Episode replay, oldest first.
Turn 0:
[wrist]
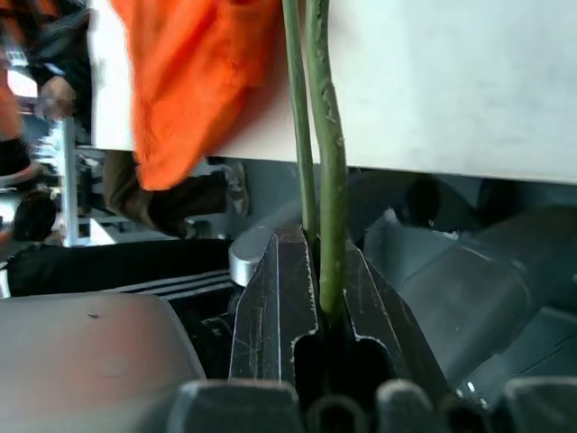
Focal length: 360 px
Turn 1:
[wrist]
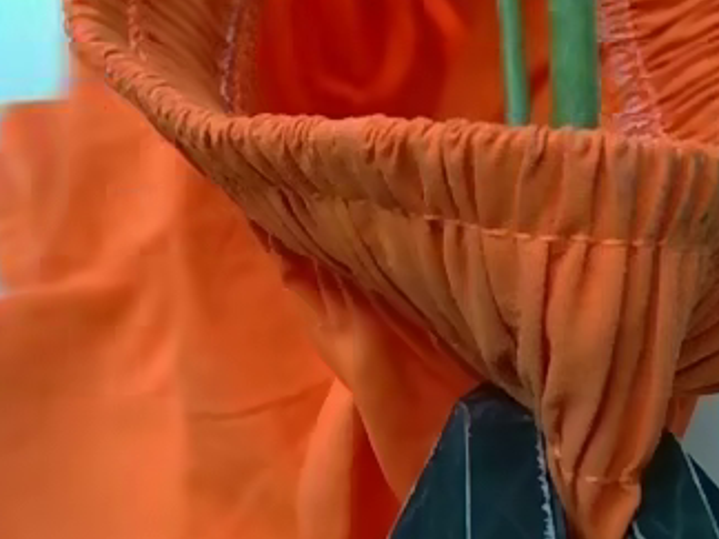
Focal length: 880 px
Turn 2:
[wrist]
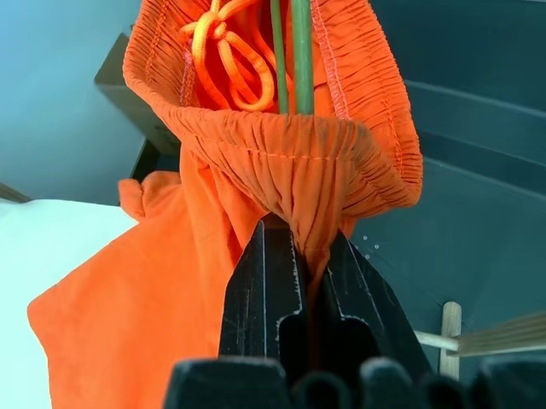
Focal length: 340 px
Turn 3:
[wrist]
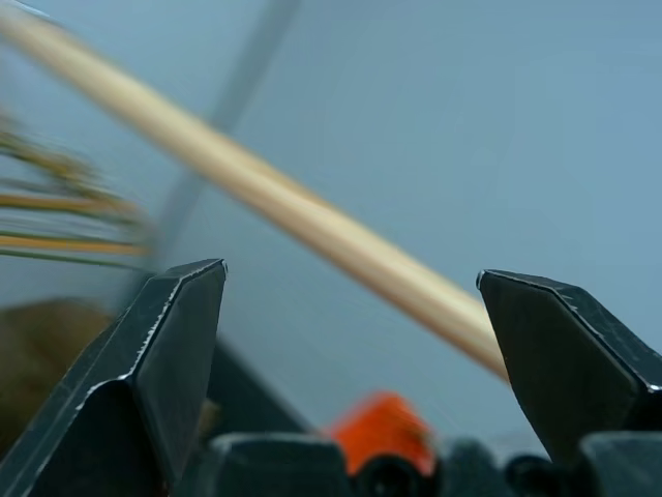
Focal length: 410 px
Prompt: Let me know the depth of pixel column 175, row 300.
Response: 72 mm.

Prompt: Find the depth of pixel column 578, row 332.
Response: 69 mm.

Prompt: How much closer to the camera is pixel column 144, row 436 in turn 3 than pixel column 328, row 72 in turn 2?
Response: 79 mm.

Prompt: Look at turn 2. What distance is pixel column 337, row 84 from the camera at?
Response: 139 mm.

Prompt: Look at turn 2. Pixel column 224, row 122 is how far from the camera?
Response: 66 mm.

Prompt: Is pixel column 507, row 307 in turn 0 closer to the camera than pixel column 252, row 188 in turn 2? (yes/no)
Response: No.

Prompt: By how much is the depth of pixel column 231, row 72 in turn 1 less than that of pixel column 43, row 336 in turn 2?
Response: 139 mm.

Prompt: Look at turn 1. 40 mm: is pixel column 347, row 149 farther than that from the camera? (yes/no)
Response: Yes.

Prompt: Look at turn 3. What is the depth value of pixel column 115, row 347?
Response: 61 mm.

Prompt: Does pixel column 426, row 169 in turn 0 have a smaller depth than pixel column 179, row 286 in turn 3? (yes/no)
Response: No.

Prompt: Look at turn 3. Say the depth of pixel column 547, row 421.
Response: 74 mm.

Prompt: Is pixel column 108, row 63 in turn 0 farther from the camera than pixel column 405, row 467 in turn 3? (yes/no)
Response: Yes.

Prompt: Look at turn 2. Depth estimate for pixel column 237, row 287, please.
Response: 65 mm.

